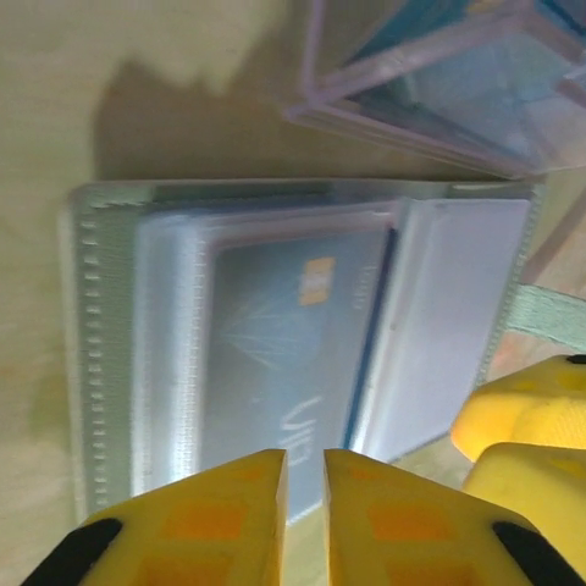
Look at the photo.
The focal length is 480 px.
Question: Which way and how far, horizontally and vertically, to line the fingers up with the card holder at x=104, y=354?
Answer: left: 3.9 cm / up: 1.7 cm

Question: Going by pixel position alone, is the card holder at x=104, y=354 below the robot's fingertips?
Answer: no

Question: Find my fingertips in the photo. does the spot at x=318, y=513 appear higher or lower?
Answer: lower

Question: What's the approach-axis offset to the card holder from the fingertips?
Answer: ~0.6 cm

